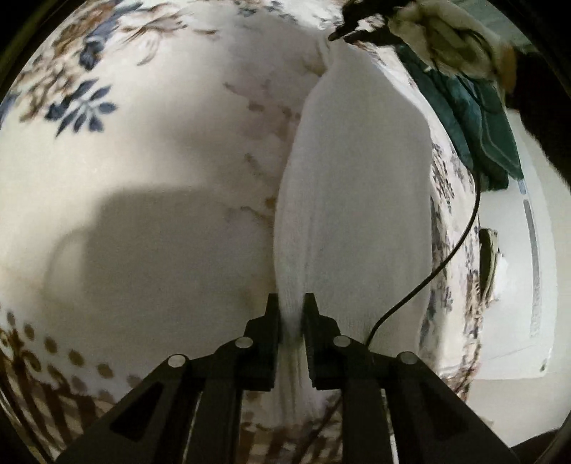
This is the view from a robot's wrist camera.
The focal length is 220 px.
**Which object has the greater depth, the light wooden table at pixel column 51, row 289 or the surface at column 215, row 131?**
Can't see any light wooden table

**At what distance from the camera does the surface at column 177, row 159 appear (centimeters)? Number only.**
11.2

